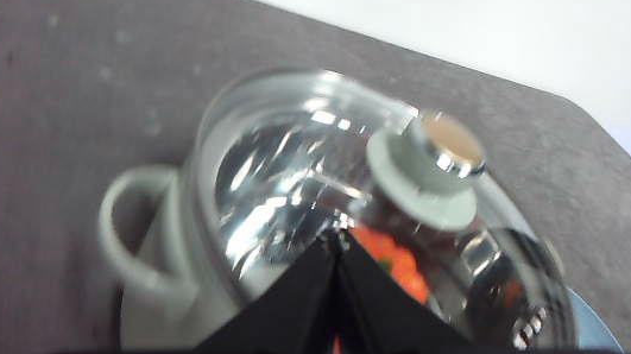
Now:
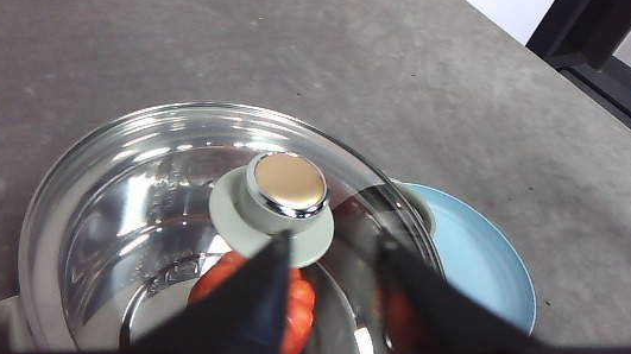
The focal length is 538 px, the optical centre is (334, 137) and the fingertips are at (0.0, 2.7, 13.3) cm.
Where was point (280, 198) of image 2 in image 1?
[441, 145]
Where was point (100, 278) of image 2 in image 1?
[239, 210]
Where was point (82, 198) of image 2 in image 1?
[251, 121]
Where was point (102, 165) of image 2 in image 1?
[272, 108]
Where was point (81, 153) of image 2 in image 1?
[257, 83]
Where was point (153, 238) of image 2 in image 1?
[288, 207]
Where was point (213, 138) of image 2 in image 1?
[368, 124]
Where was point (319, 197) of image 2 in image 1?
[473, 164]
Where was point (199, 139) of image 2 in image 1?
[357, 121]
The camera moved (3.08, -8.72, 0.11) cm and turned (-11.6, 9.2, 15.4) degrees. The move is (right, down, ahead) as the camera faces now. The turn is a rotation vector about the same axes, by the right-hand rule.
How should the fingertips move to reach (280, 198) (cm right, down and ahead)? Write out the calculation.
Same point in image 1: (441, 145)
Lens distortion: small
Without the rotation = (441, 145) rotated by (11.6, -9.2, -15.4) degrees = (339, 19)
Parallax in y = 19 - 198 = -179 px
Pixels from centre = 19 - 137 = -118 px
Depth = (focal length * move down - pixels from centre * move ahead) / parallax = (538 * (-8.72) - (-118) * 0.11) / (-179) = (-4691.36 - (-12.98)) / (-179) = -4678.38 / (-179) = 26.1 cm
Right of the camera = (x - centre x) * depth / focal length = (280 - 334) * 26.1 / 538 = -2.6 cm
Down from the camera = (y - centre y) * depth / focal length = (198 - 137) * 26.1 / 538 = 3.0 cm
From the fingertips = (right, down, depth) - fingertips = (-2.6, 3.0, 26.1) - (0.0, 2.7, 13.3) = (-2.6, 0.3, 12.8) cm
Is that point where the fingertips would close? no
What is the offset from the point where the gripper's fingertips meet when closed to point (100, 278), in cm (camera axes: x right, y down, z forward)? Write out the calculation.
Same point in image 1: (239, 210)
Lens distortion: small
Without the rotation = (239, 210) rotated by (11.6, -9.2, -15.4) degrees = (158, 137)
Parallax in y = 137 - 278 = -141 px
Pixels from centre = 137 - 137 = 0 px
Depth = (focal length * move down - pixels from centre * move ahead) / parallax = (538 * (-8.72) - 0 * 0.11) / (-141) = (-4691.36 - 0) / (-141) = -4691.36 / (-141) = 33.3 cm
Right of the camera = (x - centre x) * depth / focal length = (100 - 334) * 33.3 / 538 = -14.5 cm
Down from the camera = (y - centre y) * depth / focal length = (278 - 137) * 33.3 / 538 = 8.7 cm
From the fingertips = (right, down, depth) - fingertips = (-14.5, 8.7, 33.3) - (0.0, 2.7, 13.3) = (-14.5, 6.0, 20.0) cm
Is that point where the fingertips would close? no
